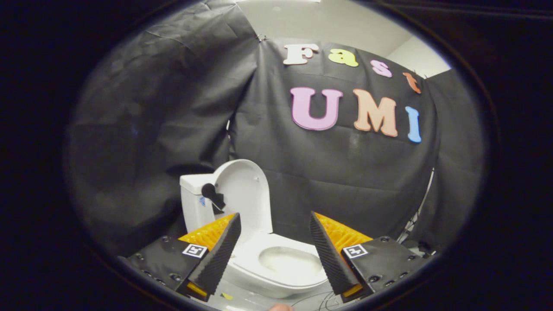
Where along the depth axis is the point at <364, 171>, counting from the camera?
27.9 in
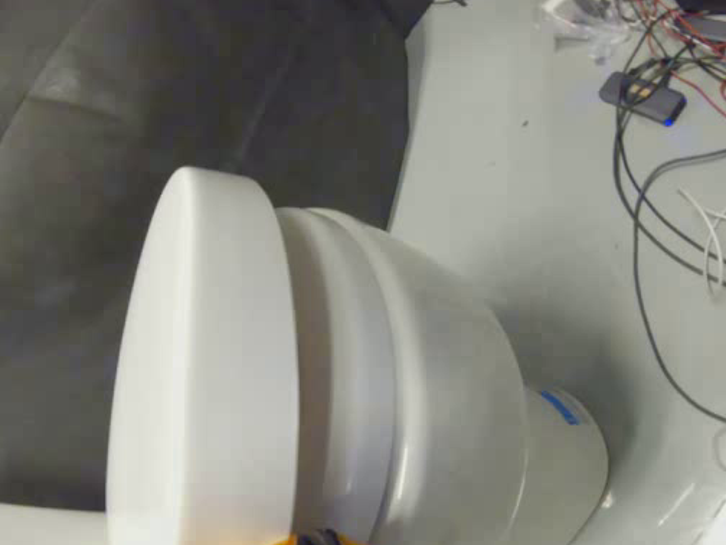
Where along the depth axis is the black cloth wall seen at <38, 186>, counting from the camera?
21.1 in
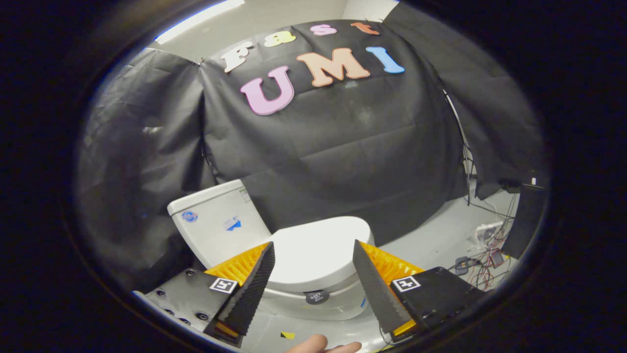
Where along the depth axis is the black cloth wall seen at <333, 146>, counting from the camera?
29.2 in
